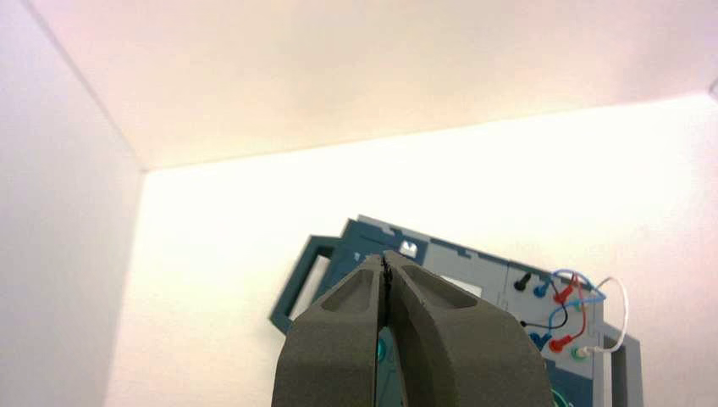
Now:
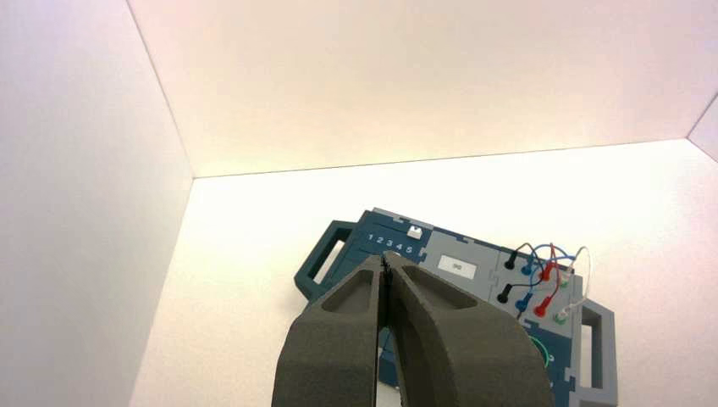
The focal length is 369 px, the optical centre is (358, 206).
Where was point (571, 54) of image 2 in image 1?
[595, 4]
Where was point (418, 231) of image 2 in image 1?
[413, 247]
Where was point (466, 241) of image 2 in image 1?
[468, 255]
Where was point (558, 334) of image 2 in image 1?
[577, 375]
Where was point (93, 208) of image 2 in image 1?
out of view
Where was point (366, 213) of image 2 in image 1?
[350, 223]
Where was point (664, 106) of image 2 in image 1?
[691, 60]
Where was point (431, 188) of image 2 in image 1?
[423, 172]
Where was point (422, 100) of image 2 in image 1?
[411, 68]
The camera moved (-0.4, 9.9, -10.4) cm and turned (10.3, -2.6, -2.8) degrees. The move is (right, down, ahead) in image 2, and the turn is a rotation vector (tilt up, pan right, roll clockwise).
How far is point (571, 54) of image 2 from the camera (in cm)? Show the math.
Same point in image 1: (595, 4)
Lens distortion: small
Without the rotation = (595, 4) rotated by (-10.3, 2.6, 2.8) degrees = (608, 90)
Parallax in x = 608 − 571 = 37 px
Pixels from centre = 608 − 358 = 250 px
Depth = (focal length × move right − pixels from centre × move ahead) / parallax = (369 × (-0.4) − 250 × (-10.4)) / 37 = (-147.6 − (-2600)) / 37 = 2452.4 / 37 = 66.3 cm
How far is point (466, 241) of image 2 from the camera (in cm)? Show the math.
Same point in image 1: (468, 255)
Lens distortion: small
Without the rotation = (468, 255) rotated by (-10.3, 2.6, 2.8) degrees = (487, 332)
Parallax in y = 332 − 241 = 91 px
Pixels from centre = 332 − 206 = 126 px
Depth = (focal length × move down − pixels from centre × move ahead) / parallax = (369 × 9.9 − 126 × (-10.4)) / 91 = (3653.1 − (-1310.4)) / 91 = 4963.5 / 91 = 54.5 cm
